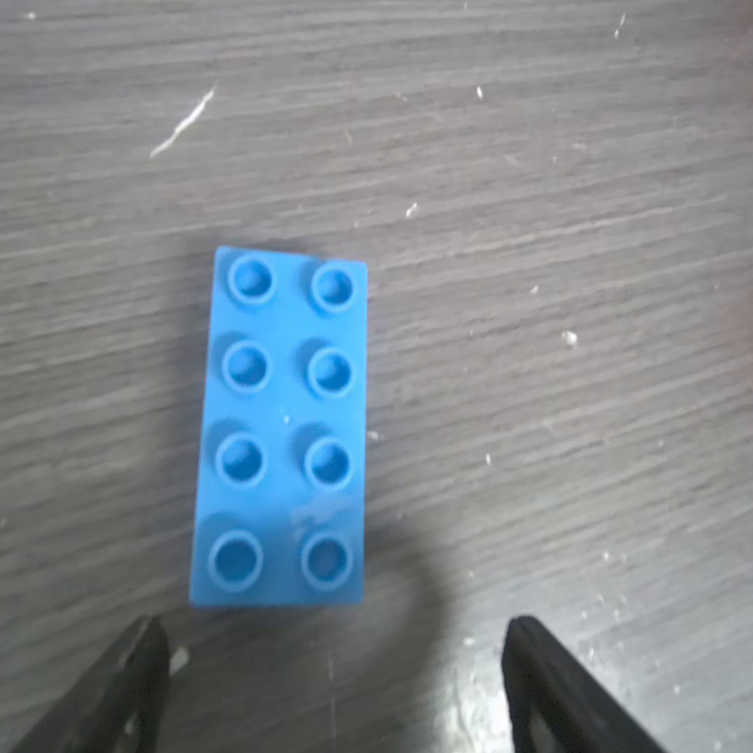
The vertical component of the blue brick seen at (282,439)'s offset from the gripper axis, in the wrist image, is 3.7 cm up.
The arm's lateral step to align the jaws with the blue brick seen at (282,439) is 0.8 cm left.
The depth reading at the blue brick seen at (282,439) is 9.2 cm.
